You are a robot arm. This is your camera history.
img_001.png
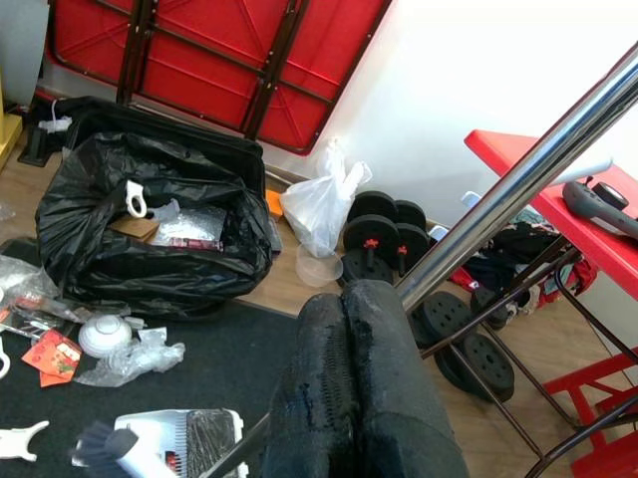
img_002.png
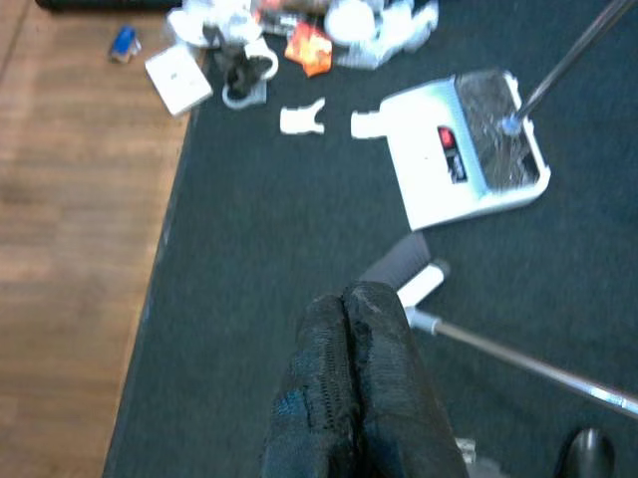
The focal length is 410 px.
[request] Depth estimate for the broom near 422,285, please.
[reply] 0.690m.
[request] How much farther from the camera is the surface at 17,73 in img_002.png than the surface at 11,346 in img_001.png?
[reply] 0.233m.
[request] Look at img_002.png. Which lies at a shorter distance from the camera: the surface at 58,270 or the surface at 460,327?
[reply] The surface at 460,327.
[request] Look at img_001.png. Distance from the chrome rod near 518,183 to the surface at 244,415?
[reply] 0.851m.
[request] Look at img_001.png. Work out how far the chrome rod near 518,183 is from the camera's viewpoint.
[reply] 0.159m.
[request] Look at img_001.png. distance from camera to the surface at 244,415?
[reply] 0.862m.
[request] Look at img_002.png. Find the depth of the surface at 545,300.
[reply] 0.686m.
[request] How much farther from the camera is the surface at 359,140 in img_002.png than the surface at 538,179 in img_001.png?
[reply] 0.646m.
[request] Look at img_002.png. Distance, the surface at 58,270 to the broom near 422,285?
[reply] 0.732m.
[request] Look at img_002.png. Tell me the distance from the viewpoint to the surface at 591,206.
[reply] 0.718m.
